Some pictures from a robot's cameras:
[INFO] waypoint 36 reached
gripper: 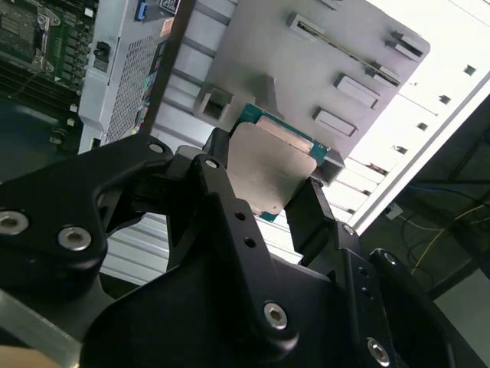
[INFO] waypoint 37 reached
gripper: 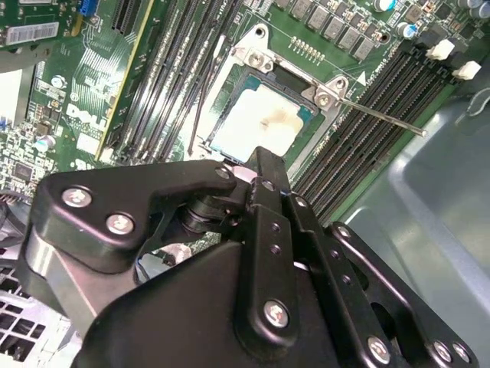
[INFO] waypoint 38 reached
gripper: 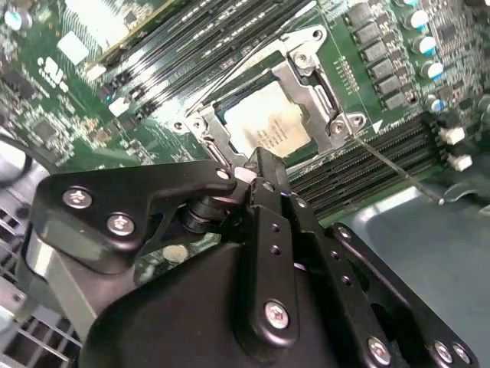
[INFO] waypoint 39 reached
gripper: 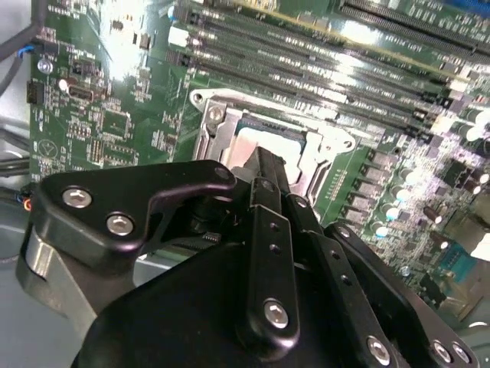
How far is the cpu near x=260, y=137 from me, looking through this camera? 17.9 cm
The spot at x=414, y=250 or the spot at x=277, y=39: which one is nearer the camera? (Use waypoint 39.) The spot at x=277, y=39
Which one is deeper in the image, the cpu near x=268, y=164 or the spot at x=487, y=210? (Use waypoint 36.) The spot at x=487, y=210
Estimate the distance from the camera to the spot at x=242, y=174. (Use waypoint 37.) 13.3 cm
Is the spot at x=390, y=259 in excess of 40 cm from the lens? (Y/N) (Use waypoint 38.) N
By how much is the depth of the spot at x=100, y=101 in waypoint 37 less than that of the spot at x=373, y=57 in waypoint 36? 16.1 cm
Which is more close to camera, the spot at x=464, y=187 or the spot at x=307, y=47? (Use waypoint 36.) The spot at x=307, y=47
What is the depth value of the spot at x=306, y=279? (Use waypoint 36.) 8.7 cm
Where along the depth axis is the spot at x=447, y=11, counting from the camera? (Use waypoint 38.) 15.4 cm
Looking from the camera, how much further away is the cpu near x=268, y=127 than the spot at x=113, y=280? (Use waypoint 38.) 11.2 cm
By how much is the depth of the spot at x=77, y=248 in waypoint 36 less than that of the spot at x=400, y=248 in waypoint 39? 16.1 cm
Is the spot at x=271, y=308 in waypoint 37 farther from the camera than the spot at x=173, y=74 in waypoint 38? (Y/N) N
